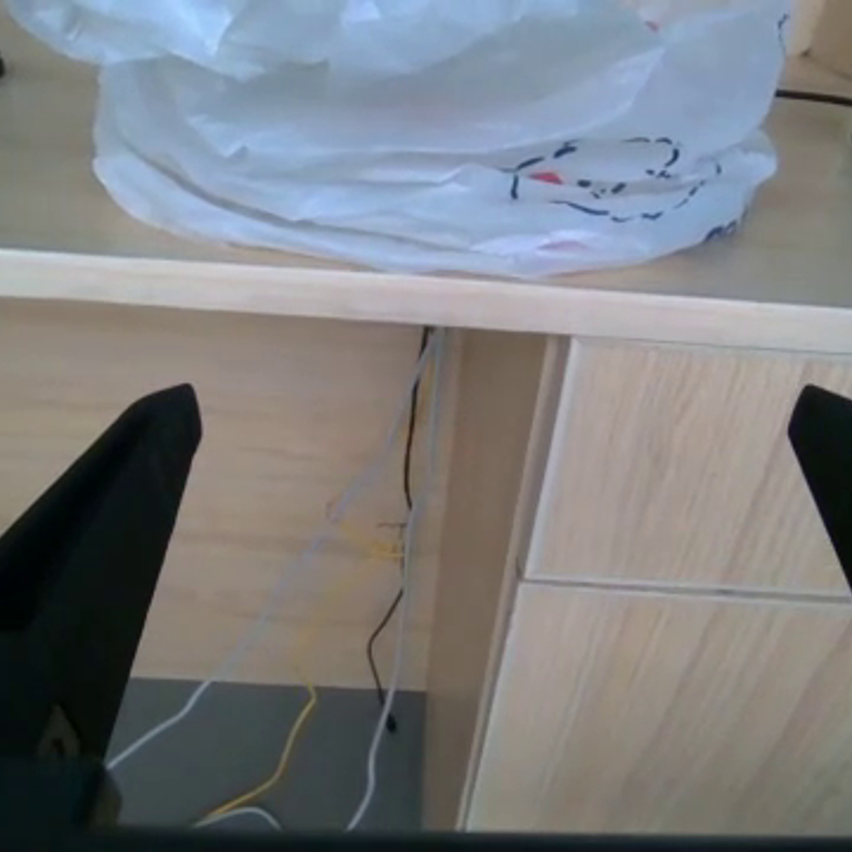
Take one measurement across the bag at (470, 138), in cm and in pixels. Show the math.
True size ~ 26.1 cm
Endpoints: (95, 138), (767, 138)
Apparent size = 767 - 95 = 672 px
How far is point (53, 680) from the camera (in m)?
0.081
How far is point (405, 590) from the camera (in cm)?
99.4
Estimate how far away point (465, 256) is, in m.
0.265
